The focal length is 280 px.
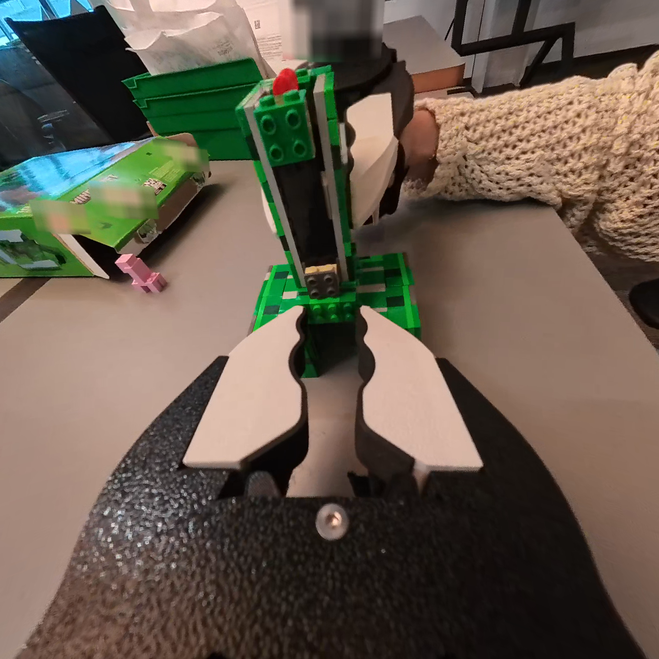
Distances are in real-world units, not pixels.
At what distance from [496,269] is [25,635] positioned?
350 millimetres

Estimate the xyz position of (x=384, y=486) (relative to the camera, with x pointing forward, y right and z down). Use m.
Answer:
(0.142, 0.028, 0.080)

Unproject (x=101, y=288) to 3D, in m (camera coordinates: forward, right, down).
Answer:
(0.307, -0.253, -0.046)

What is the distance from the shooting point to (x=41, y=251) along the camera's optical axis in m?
0.30

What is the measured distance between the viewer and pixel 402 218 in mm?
297

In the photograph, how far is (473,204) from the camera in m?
0.29

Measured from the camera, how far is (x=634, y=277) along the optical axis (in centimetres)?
41.9

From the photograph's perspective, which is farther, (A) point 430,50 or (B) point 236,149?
(A) point 430,50

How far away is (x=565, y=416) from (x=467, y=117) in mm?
249

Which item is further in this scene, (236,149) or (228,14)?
(236,149)

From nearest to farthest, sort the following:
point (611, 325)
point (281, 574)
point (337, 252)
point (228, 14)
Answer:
point (281, 574)
point (337, 252)
point (611, 325)
point (228, 14)

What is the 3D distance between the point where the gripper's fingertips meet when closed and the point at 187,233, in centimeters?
30.4

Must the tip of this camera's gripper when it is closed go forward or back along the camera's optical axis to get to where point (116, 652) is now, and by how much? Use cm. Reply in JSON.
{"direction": "back", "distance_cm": 10.7}

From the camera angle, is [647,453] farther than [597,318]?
No

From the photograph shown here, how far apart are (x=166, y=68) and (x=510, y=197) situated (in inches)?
21.08

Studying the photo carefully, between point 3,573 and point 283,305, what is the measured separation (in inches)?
8.00

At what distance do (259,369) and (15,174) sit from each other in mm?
558

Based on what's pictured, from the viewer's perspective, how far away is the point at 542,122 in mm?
232

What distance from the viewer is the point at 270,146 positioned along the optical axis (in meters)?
0.10

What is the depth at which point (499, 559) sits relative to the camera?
45 millimetres

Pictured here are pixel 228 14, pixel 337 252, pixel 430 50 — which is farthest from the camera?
pixel 430 50

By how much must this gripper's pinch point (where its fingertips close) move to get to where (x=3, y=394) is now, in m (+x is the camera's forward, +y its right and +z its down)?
(0.085, -0.270, 0.063)

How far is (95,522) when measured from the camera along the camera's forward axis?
0.173ft

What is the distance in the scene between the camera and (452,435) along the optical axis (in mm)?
69

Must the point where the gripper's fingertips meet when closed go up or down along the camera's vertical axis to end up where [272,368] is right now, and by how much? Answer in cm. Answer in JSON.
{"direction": "down", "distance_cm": 2.2}

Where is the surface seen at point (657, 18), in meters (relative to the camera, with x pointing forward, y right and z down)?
(2.415, 2.862, -2.721)

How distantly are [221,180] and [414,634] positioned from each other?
547 mm
